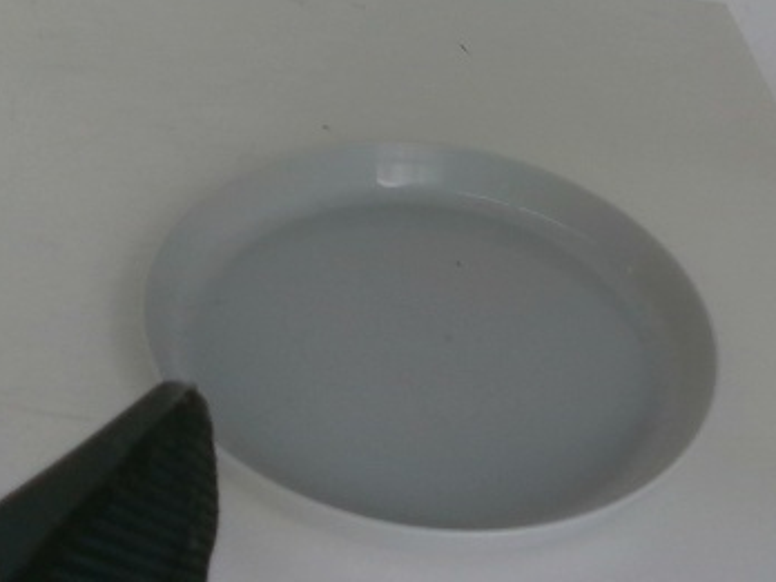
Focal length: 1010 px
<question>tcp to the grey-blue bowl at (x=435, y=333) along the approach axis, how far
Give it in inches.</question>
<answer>Approximately 8.0 in.</answer>
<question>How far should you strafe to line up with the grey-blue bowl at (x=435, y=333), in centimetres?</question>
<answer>Maybe 2.0 cm to the left.</answer>
